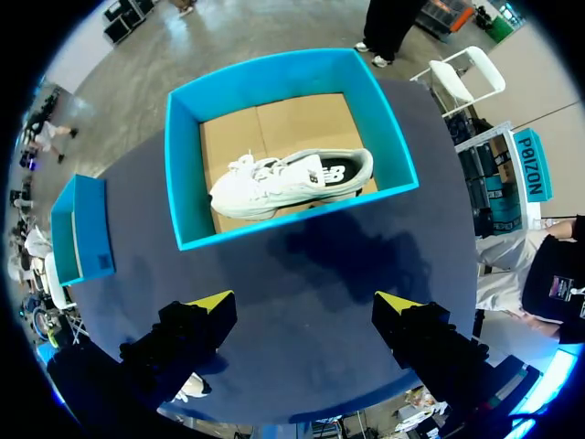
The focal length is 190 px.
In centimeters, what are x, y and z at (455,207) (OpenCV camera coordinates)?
(41.0, -4.8, 40.7)

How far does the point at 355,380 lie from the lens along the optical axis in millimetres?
388

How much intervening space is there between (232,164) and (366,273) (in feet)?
1.117

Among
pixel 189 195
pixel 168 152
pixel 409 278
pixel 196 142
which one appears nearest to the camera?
pixel 168 152

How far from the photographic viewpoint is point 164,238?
36.7 cm

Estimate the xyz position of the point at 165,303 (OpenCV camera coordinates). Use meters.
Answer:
(-0.356, 0.200, 0.366)

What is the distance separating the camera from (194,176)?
31.8 cm

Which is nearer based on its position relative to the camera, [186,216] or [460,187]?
[186,216]

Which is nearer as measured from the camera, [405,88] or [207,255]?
[207,255]

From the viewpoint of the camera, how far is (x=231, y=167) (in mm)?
291

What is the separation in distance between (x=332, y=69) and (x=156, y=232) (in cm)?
54.4

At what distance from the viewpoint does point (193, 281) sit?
37.1 centimetres

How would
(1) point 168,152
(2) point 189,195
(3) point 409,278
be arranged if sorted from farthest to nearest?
(3) point 409,278, (2) point 189,195, (1) point 168,152

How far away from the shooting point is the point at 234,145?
0.372 metres

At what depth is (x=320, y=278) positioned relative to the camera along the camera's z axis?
386 millimetres

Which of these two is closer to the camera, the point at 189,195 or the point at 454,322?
the point at 189,195

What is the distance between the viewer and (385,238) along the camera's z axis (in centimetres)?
39.4

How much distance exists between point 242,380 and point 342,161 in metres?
0.586

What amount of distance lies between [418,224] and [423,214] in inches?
1.19

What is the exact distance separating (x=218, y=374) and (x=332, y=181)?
571 millimetres

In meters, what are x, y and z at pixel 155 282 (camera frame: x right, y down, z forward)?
(-0.381, 0.146, 0.364)

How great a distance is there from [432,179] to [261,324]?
21.18 inches

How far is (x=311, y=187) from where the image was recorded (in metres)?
0.275
